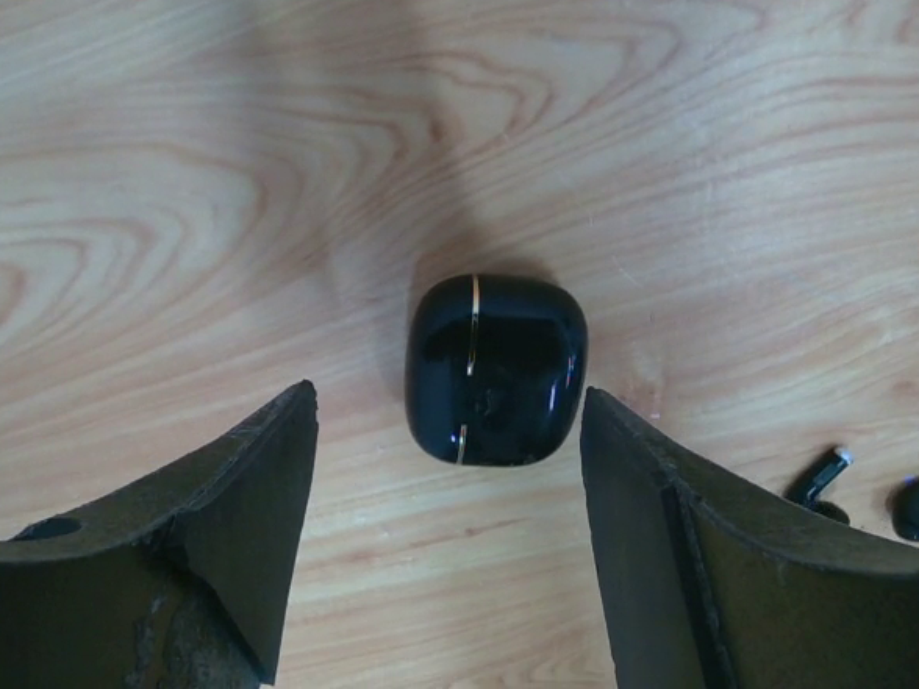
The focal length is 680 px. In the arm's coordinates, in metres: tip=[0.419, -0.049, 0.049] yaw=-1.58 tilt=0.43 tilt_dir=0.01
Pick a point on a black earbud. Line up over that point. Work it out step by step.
Black earbud: at (918, 521)
Spot straight below the gripper: (448, 370)
Gap right in the picture ≈ 0.147 m
Gap up in the picture ≈ -0.065 m
Picture right, in the arm's axes = (cos(yaw), sin(yaw)) = (cos(-1.58), sin(-1.58)) = (-0.009, -1.000)
Picture up, in the arm's axes = (-sin(yaw), cos(yaw)) = (1.000, -0.009)
Move = gap right × picture right + gap up × picture up = 0.147 × (-0.009, -1.000) + (-0.065) × (1.000, -0.009) = (-0.066, -0.146) m
New position = tip + move = (0.419, -0.049) + (-0.066, -0.146) = (0.353, -0.195) m
Distance to move = √((-0.066)² + (-0.146)²) = 0.160 m
Lined up before moving (within 0.02 m)? 0.160 ≥ 0.02, so no
